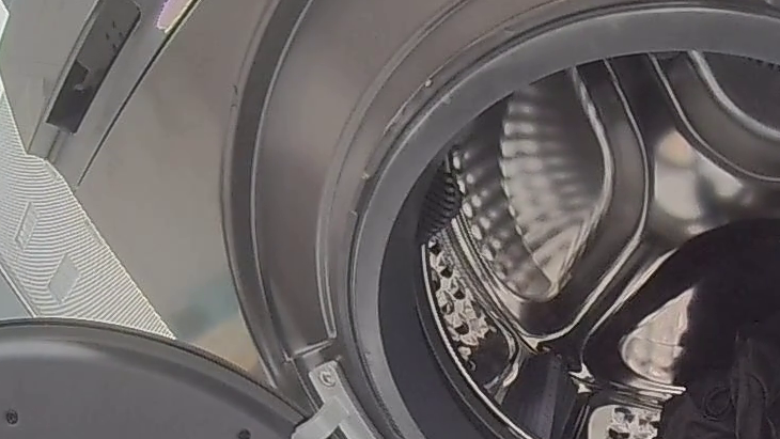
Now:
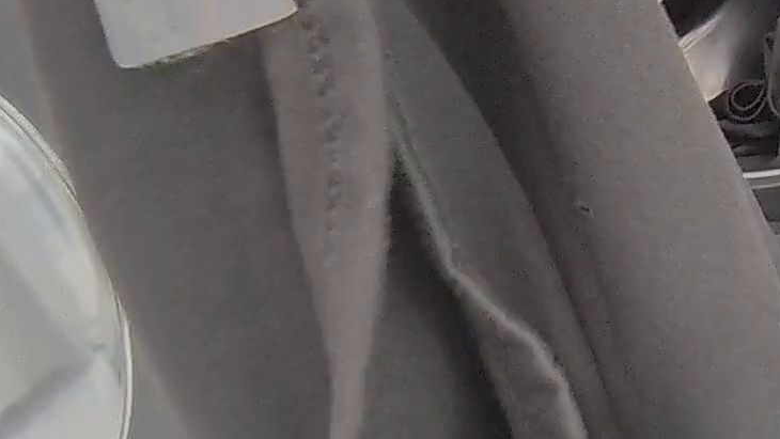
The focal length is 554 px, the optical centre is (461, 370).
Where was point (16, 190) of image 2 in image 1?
out of view
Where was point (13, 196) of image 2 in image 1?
out of view
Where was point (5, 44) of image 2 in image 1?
out of view
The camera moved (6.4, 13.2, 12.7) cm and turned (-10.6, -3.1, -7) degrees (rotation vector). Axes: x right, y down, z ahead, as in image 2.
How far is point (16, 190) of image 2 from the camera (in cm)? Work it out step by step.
Match in image 1: out of view, so can't triangulate
Estimated depth ≈ 19.2 cm
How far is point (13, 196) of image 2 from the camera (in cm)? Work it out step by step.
Match in image 1: out of view, so can't triangulate
Estimated depth ≈ 19.0 cm
